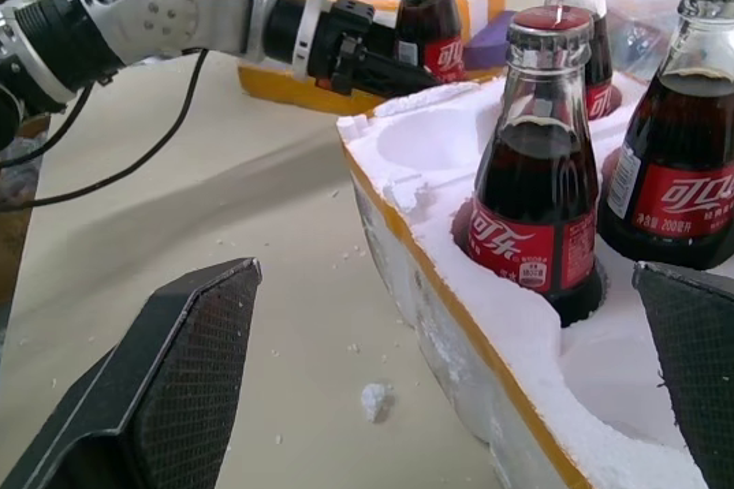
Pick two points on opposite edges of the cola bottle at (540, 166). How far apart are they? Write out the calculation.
True span ≈ 4.1 cm
Edges: (478, 169), (593, 164)
Apparent span = √((593 − 478)² + (169 − 164)²) = 115 px
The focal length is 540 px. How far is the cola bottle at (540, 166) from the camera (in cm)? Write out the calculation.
Distance = focal length × true span / apparent span = 540 × 4.1 / 115 = 19.3 cm
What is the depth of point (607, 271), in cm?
23.2
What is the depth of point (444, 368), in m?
0.264
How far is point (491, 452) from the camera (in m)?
0.234
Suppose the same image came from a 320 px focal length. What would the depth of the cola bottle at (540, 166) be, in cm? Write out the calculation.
Distance = focal length × true span / apparent span = 320 × 4.1 / 115 = 11.4 cm
